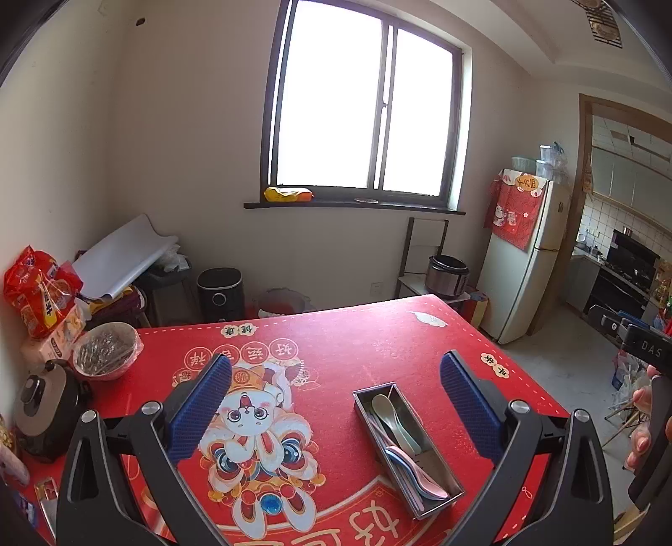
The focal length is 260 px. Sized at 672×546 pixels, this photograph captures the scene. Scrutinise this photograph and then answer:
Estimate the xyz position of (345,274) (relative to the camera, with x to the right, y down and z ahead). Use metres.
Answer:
(0.073, -0.028, 1.630)

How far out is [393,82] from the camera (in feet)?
4.130

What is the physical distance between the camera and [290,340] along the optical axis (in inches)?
25.63

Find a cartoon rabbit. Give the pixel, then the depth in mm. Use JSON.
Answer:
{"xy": [251, 424], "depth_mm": 416}

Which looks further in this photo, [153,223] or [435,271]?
[435,271]

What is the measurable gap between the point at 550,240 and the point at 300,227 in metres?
1.787

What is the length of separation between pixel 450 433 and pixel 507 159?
2245 mm

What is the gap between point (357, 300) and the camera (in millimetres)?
1768

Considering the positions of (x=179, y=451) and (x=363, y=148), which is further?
(x=363, y=148)

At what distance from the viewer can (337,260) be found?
5.127 ft

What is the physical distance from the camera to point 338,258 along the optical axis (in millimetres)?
1559

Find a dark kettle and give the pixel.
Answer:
(42, 403)

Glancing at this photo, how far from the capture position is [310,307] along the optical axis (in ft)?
4.776

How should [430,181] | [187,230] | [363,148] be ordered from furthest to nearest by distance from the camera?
[430,181]
[363,148]
[187,230]

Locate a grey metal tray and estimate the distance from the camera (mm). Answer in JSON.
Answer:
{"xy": [405, 450], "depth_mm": 376}

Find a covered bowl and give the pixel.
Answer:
(105, 350)

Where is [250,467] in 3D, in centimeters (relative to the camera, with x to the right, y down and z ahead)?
(-14.0, 31.6, 33.3)

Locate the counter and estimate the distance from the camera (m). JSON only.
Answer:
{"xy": [378, 336], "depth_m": 0.701}

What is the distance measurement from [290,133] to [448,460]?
1523 millimetres

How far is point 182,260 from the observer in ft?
3.337

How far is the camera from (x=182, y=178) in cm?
104.6

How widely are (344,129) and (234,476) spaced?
5.292 feet
